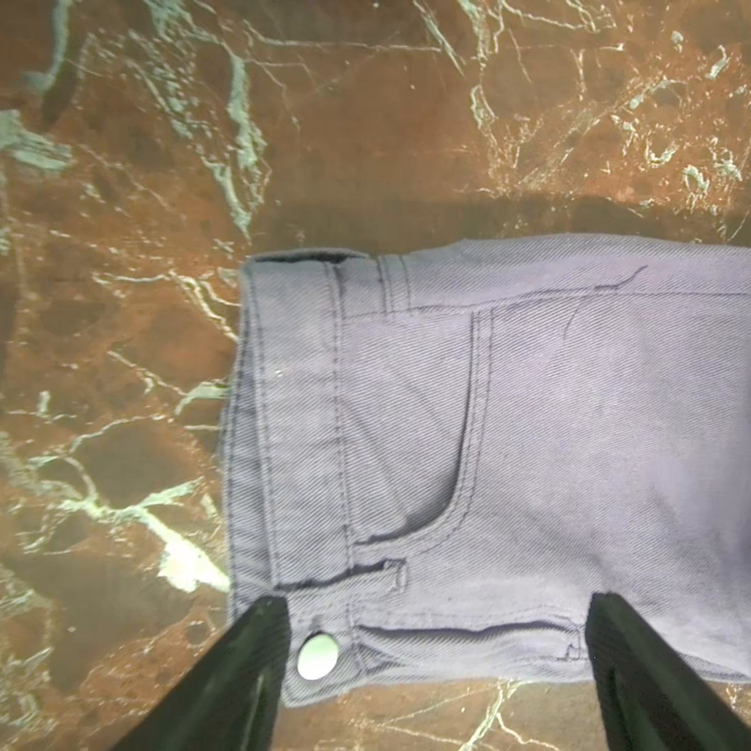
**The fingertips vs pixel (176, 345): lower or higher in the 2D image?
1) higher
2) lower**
2

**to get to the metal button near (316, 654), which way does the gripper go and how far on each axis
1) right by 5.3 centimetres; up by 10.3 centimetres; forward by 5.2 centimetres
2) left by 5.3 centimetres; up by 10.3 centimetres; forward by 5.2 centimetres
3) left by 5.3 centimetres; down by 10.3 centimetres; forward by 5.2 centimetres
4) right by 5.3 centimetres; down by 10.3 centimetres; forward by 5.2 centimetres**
3

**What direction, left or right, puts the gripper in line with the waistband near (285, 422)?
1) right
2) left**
2

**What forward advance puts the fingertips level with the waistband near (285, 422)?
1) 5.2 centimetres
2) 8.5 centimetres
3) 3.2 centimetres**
2

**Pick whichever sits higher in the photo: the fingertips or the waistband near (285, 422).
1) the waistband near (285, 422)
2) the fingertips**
1

